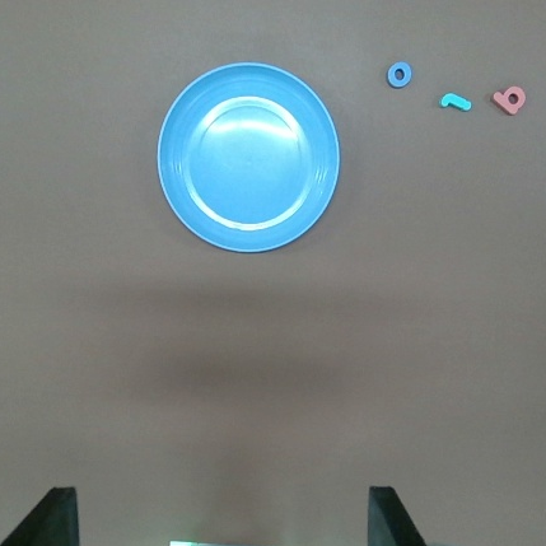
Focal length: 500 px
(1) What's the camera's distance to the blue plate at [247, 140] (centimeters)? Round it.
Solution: About 55 cm.
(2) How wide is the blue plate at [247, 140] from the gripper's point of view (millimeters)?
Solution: Probably around 197 mm.
